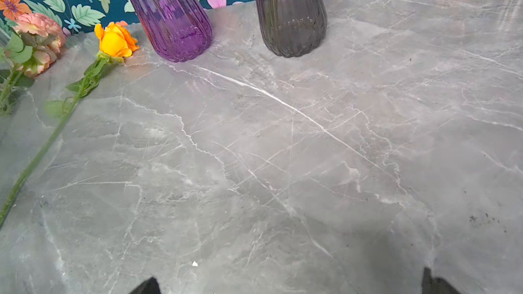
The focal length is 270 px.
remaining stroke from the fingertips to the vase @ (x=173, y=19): 0.391 m.
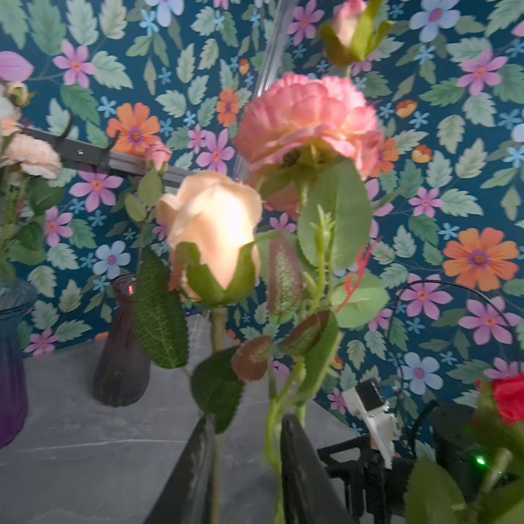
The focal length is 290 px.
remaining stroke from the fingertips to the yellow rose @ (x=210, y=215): 0.059 m.
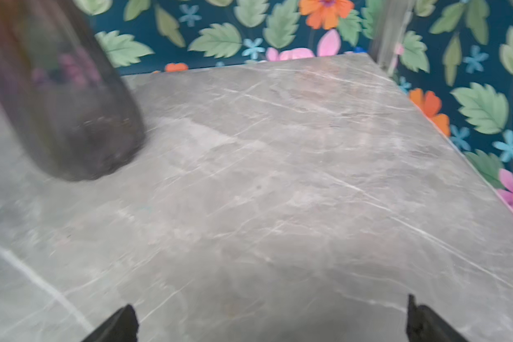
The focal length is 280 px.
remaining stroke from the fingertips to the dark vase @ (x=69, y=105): 0.156 m.
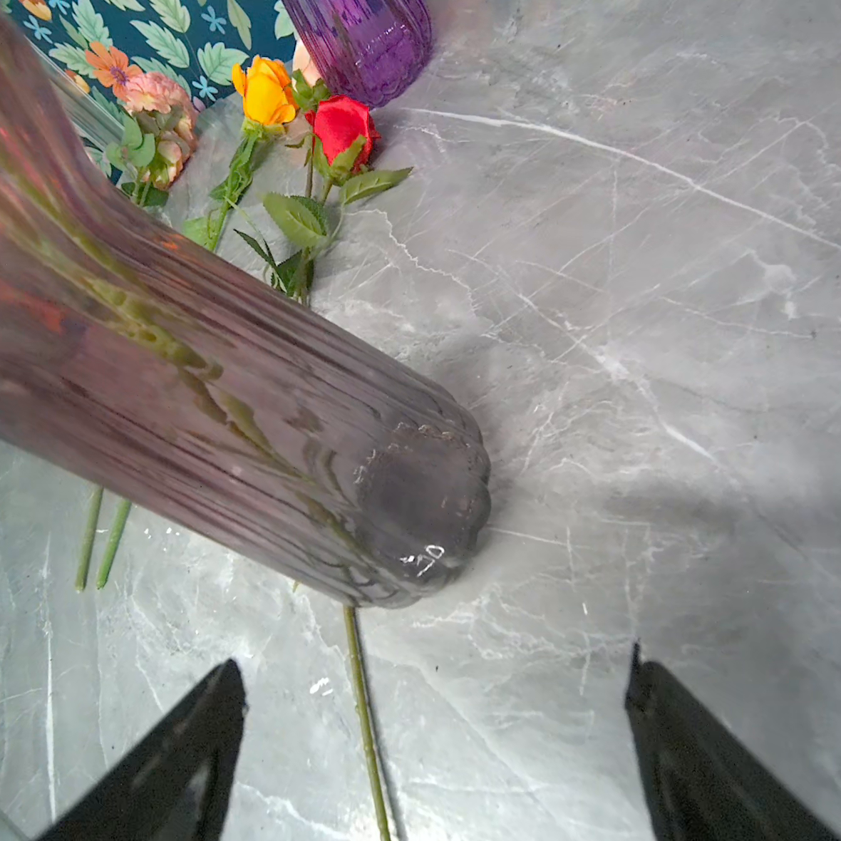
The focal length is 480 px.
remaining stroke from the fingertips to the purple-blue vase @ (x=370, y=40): 0.406 m.
